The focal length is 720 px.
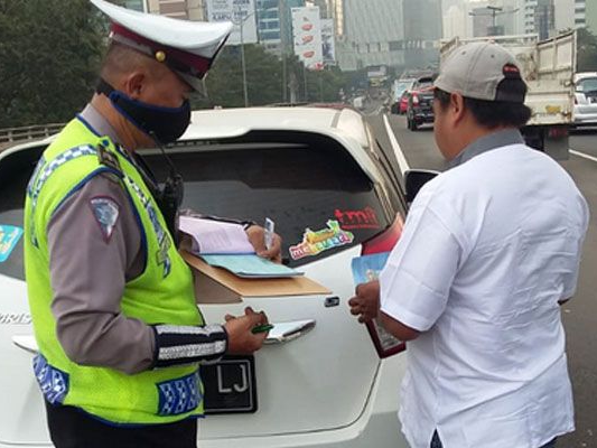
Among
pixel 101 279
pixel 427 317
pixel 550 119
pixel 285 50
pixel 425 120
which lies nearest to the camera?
pixel 101 279

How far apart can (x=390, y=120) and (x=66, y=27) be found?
50.6ft

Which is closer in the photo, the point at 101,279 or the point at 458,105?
the point at 101,279

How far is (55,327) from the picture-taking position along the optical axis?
4.46 feet

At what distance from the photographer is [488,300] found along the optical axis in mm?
1503

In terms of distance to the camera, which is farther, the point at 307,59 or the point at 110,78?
the point at 307,59

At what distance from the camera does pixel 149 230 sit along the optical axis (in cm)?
138

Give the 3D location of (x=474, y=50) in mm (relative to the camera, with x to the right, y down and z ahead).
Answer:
(388, -382, 1595)

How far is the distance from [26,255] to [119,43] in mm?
462

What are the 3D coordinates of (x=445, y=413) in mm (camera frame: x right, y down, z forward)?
(319, 413, 1574)

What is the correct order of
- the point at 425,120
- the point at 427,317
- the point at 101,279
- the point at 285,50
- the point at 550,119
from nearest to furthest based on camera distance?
the point at 101,279
the point at 427,317
the point at 550,119
the point at 425,120
the point at 285,50

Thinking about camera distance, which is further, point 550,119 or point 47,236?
point 550,119

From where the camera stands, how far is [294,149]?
2.37 m

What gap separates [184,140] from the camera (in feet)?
7.51

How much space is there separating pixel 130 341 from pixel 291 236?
0.90 meters

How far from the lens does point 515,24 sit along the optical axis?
19116 mm

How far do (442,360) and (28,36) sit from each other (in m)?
34.4

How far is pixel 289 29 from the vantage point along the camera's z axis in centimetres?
3419

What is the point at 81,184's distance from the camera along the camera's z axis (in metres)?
1.29

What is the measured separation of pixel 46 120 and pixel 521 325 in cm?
2947

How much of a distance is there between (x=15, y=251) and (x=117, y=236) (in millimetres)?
960

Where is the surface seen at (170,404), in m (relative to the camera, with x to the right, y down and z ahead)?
(-0.26, 0.37, 1.47)

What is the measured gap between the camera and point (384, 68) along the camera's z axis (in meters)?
29.9
